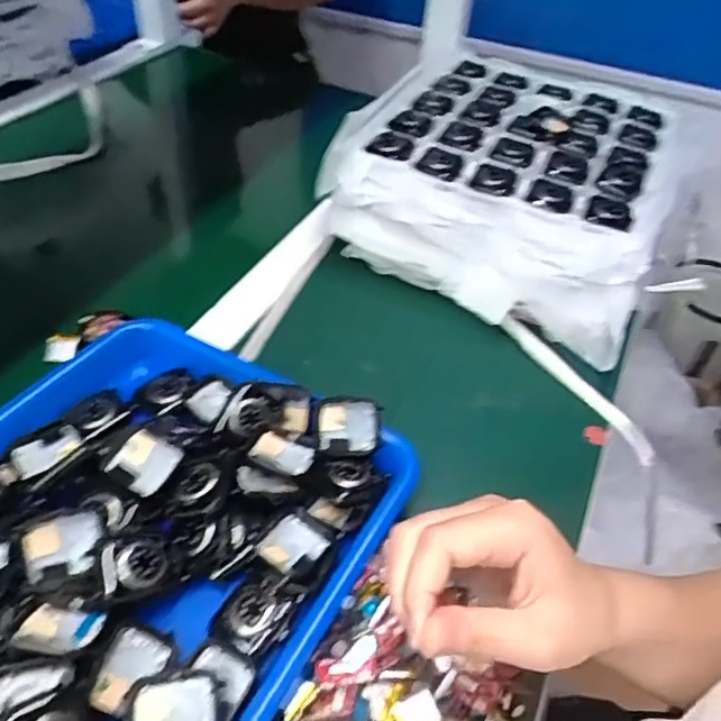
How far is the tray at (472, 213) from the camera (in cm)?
56.1
